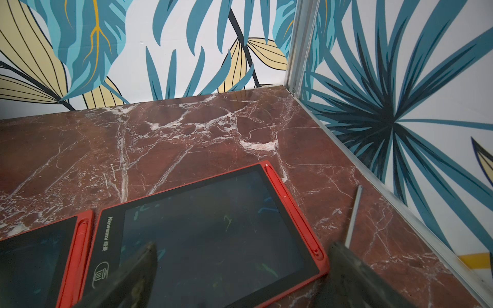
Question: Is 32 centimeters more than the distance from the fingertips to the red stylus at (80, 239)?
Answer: Yes

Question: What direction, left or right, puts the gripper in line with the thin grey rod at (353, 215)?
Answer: right

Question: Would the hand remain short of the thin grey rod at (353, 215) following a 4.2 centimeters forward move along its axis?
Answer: Yes

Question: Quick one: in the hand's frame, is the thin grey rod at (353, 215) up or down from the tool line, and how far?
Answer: 6.3 centimeters down

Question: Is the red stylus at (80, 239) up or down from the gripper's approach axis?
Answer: Down

